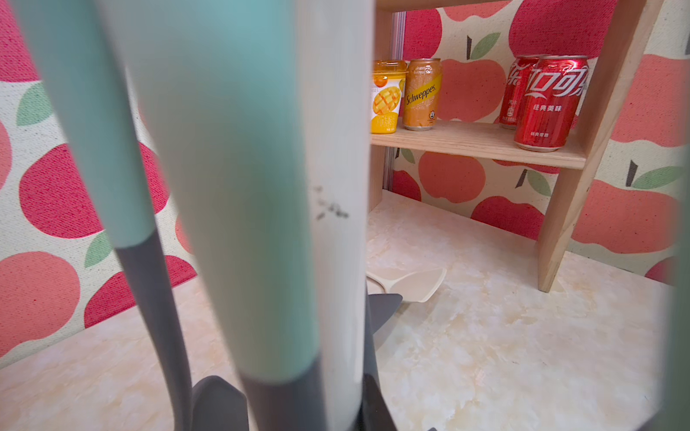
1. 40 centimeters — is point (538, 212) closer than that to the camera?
no
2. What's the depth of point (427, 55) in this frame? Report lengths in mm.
~750 millimeters
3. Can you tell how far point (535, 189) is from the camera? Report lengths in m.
~0.675 meters
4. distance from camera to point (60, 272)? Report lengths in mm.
~401 millimeters
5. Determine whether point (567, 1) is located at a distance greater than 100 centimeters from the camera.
no
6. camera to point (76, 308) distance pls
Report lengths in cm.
~42.5 centimeters
